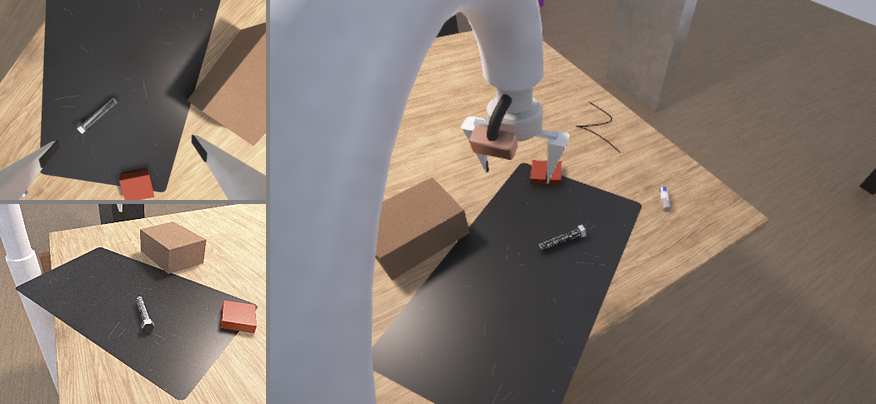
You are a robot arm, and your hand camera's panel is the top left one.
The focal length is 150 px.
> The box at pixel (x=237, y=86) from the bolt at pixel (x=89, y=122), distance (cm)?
The segment joining the box at pixel (x=237, y=86) and the bolt at pixel (x=89, y=122) has a length of 27.9 centimeters.
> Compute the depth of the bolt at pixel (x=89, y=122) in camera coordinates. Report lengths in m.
The estimated depth of the bolt at pixel (x=89, y=122) from the camera is 0.317 meters.
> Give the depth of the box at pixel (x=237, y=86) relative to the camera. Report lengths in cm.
The depth of the box at pixel (x=237, y=86) is 24.4 centimeters.
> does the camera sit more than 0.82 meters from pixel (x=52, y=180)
No
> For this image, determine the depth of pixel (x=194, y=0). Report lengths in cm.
Pixel (x=194, y=0) is at a depth of 28.0 centimeters.
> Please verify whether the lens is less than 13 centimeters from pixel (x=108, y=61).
No
